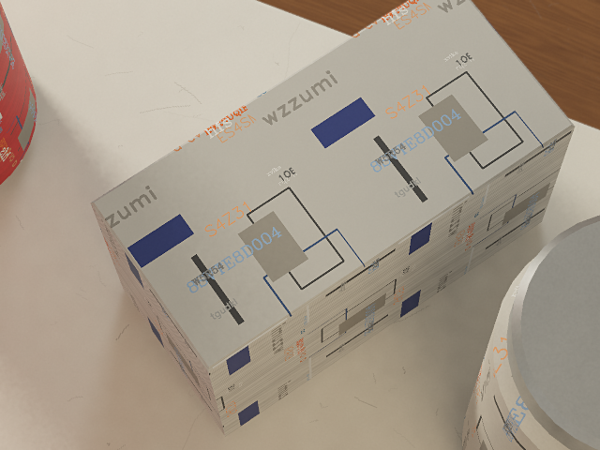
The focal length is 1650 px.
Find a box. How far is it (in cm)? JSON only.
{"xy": [335, 202], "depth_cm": 44.9}
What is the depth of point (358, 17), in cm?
137.9
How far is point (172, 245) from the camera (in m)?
0.45
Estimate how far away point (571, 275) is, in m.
0.39
